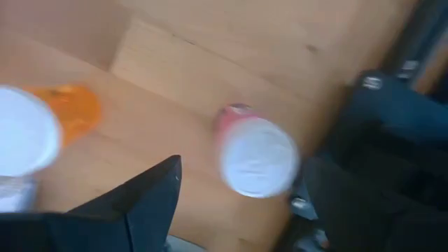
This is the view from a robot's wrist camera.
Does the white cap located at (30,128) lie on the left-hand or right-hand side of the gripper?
left

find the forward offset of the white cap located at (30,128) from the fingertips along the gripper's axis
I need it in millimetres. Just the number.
7

